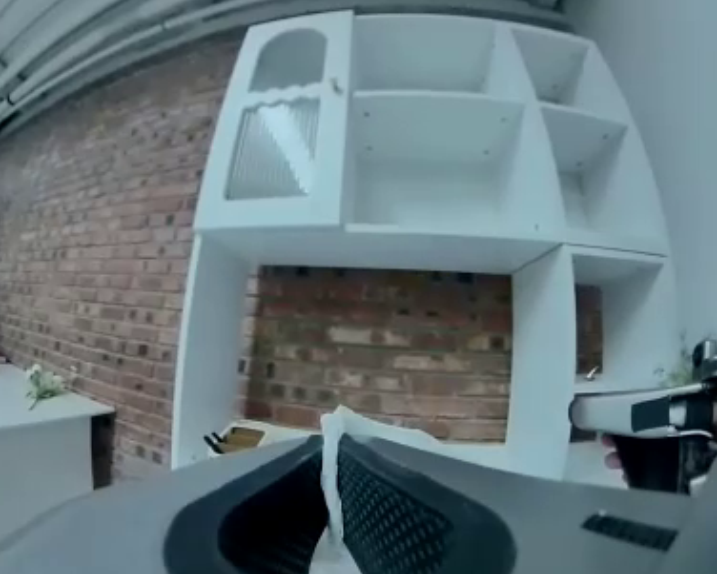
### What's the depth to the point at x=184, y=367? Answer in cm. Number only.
46

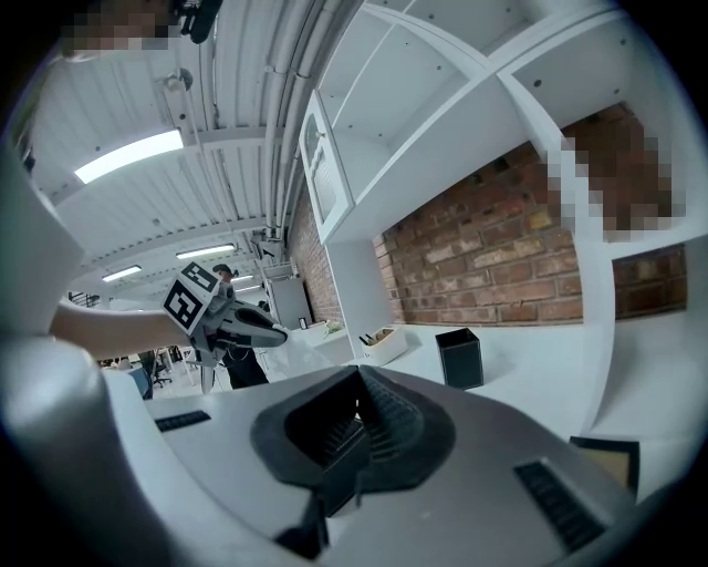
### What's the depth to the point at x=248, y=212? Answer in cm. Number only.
246

